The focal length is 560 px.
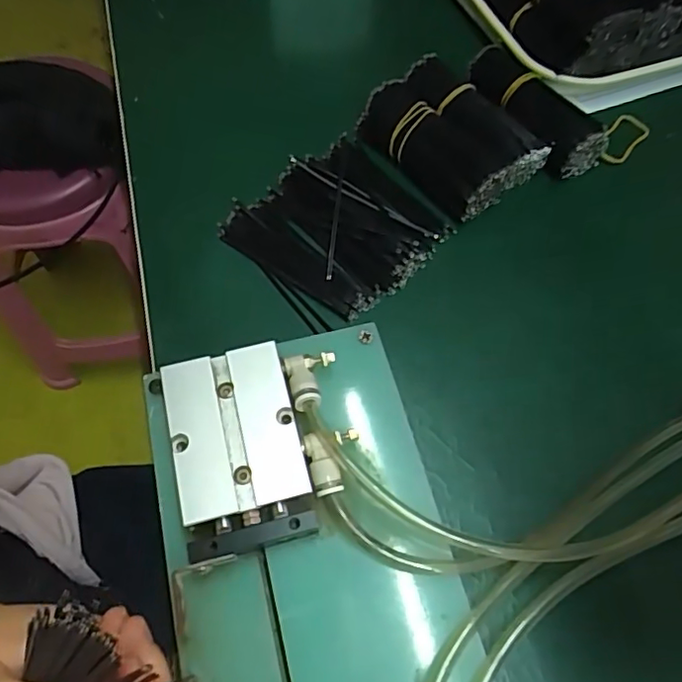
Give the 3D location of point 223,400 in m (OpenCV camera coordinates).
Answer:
(-0.053, 0.027, 0.251)

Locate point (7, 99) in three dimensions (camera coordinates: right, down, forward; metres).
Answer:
(-0.400, -0.289, 0.665)

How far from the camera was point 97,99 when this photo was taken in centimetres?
72.4

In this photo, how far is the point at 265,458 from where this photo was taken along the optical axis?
0.863ft

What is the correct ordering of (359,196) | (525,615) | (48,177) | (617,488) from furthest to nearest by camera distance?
(48,177) > (359,196) > (617,488) > (525,615)

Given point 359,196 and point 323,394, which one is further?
point 359,196

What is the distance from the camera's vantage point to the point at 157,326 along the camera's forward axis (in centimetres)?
30.8

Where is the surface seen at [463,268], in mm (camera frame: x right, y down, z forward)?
(72, -43, 329)

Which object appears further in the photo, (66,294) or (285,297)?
(66,294)

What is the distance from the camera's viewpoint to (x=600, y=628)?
0.248m

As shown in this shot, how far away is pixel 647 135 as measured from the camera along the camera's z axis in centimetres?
38.0

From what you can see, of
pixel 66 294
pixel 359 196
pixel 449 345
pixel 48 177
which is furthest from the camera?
pixel 66 294

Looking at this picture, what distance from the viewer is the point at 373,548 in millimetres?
237

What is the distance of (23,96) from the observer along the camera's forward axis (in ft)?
2.196

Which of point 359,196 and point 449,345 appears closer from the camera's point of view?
point 449,345

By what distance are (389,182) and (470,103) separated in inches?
2.86

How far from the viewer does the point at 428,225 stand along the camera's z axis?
33.6cm

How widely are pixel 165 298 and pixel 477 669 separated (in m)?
0.238

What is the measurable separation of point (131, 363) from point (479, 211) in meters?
0.876

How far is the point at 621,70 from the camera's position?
0.385 meters

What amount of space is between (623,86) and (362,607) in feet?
1.261

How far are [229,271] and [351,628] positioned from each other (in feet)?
0.647

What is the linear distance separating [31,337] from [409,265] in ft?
2.696
